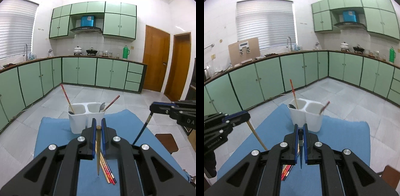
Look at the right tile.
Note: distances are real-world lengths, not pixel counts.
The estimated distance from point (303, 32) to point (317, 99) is 1.90 m.
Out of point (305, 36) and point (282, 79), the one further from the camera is point (305, 36).
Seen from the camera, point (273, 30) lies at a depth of 1.61 m.
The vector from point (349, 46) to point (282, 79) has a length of 2.08 m.
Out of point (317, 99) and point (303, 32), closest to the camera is point (317, 99).
